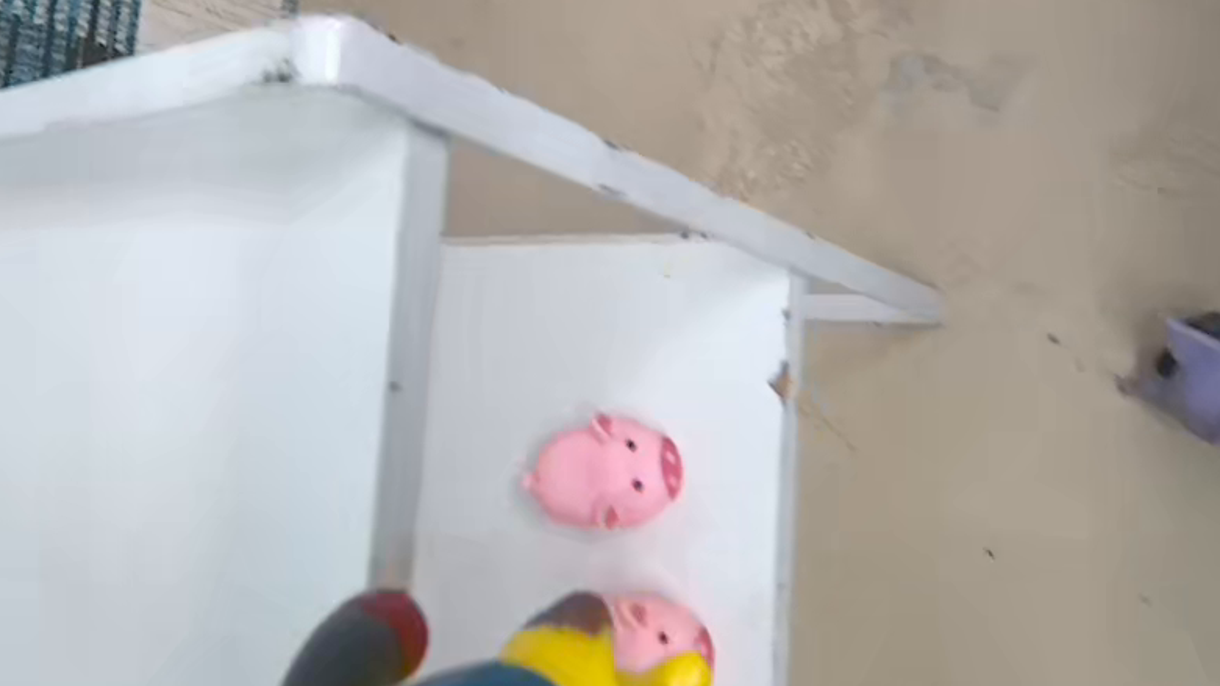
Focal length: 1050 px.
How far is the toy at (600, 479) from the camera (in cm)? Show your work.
Actual span ≈ 4.5 cm
Edge pixels: (543, 512), (671, 440)
Span in pixels = √((671 - 543)² + (512 - 440)²) = 147 px
Depth = focal length · actual span / span in pixels = 1050 · 4.5 / 147 = 32.1 cm
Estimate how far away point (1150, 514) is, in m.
0.388
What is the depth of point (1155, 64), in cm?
40.9
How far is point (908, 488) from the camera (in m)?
0.443
